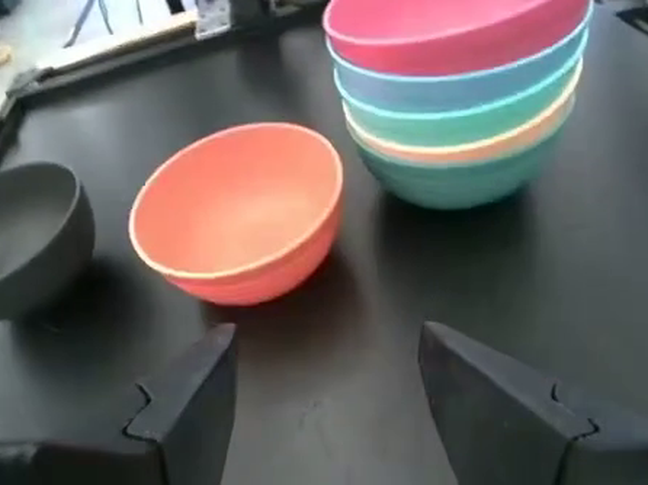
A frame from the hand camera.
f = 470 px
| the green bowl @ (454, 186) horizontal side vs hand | Right |
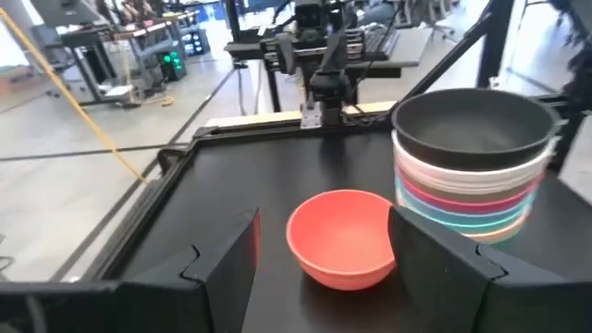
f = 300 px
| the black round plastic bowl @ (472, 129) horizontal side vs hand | Right |
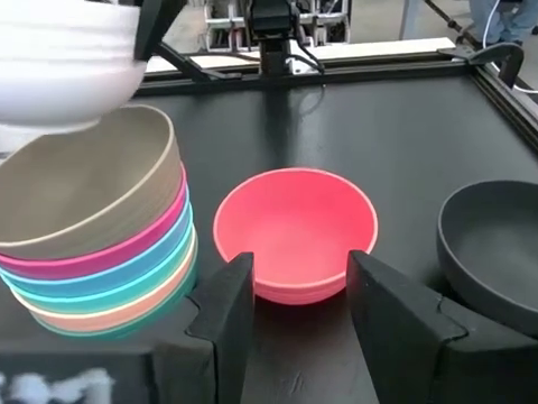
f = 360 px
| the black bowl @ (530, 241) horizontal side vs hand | Right |
